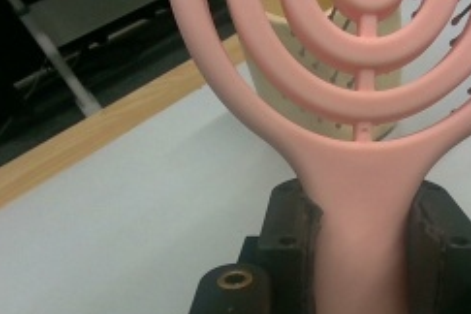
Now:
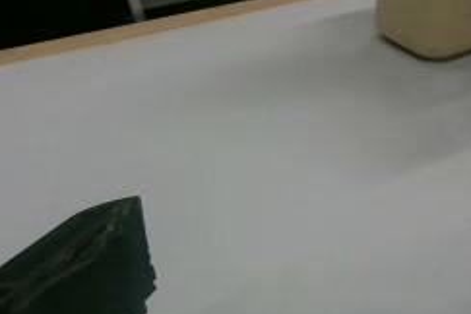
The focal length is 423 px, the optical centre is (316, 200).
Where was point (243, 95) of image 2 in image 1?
[142, 273]
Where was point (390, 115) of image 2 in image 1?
hidden
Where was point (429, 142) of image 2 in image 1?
hidden
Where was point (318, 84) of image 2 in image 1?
[220, 234]
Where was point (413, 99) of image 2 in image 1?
hidden
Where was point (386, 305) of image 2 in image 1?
out of view
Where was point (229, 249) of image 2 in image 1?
out of view
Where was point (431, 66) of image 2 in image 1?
hidden
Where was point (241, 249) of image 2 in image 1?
out of view
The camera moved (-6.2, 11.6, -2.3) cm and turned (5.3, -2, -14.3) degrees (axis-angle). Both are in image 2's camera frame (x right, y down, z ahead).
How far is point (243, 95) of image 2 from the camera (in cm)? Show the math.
Match in image 1: (142, 273)
Lens distortion: small
Without the rotation = (142, 273) rotated by (-5.3, 2, 14.3) degrees = (139, 268)
Disparity in y = 268 - 95 = 173 px
Pixels from centre = 268 - 200 = 68 px
Depth = (focal length · move down - pixels from centre · move ahead) / disparity = (423 · 11.6 - 68 · (-2.3)) / 173 = (4906.8 - (-156.4)) / 173 = 5063.2 / 173 = 29.3 cm
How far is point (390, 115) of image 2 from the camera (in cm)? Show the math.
Match in image 1: hidden, so can't triangulate
Estimated depth ≈ 26.7 cm
